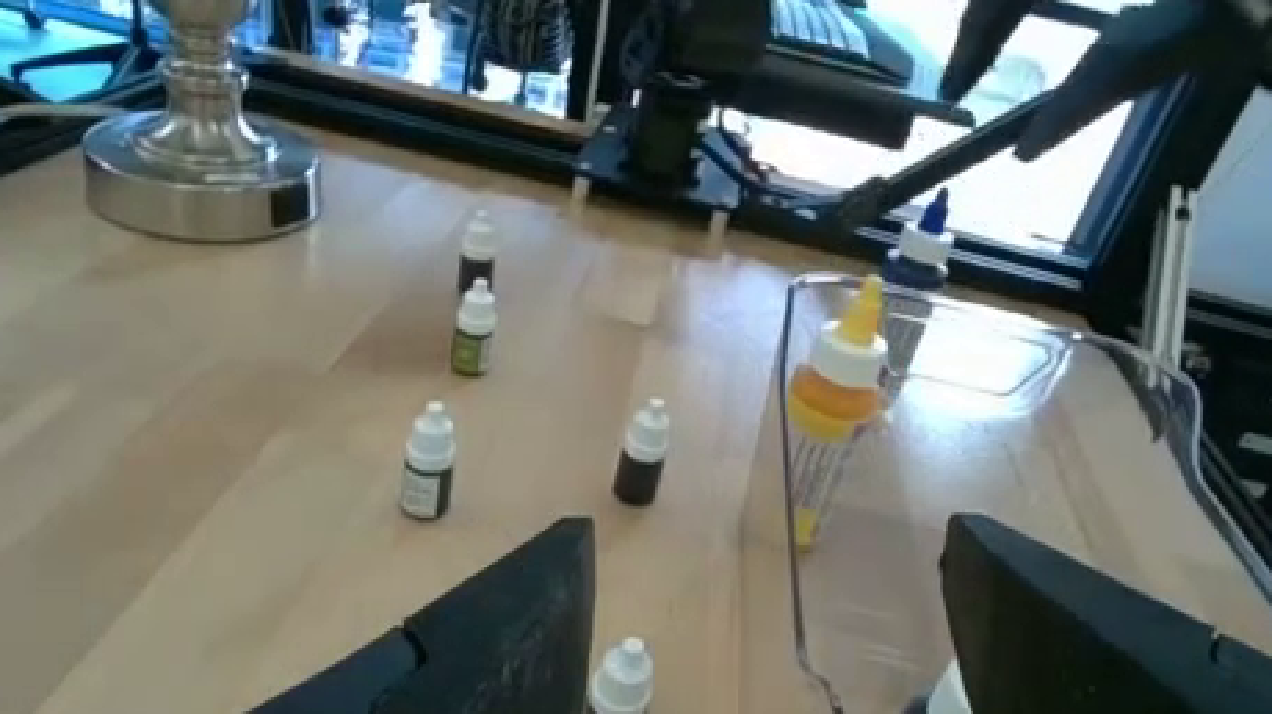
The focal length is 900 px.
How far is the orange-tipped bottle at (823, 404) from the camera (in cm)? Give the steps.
Actual span ≈ 3.0 cm
Edges: (789, 387), (860, 423)
Span in pixels = √((860 - 789)² + (423 - 387)²) = 80 px
Depth = focal length · actual span / span in pixels = 900 · 3.0 / 80 = 33.8 cm
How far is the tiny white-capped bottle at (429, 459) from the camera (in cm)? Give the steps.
Actual span ≈ 4.7 cm
Edges: (423, 519), (435, 403)
Span in pixels = √((435 - 423)² + (519 - 403)²) = 117 px
Depth = focal length · actual span / span in pixels = 900 · 4.7 / 117 = 36.2 cm
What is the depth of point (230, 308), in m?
0.449
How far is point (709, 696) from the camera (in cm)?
30.9
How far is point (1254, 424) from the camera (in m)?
0.721
